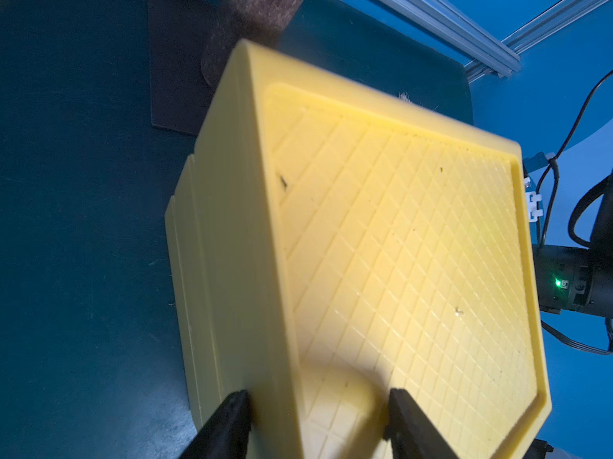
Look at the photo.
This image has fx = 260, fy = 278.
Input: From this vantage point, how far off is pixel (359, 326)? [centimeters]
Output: Close to 8.3 centimeters.
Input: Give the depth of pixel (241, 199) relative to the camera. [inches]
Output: Roughly 3.2 inches.
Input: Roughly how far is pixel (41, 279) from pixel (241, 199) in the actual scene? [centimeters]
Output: Looks like 22.9 centimeters.
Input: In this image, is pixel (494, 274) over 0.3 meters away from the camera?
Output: No.
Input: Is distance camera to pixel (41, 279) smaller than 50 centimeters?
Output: Yes.
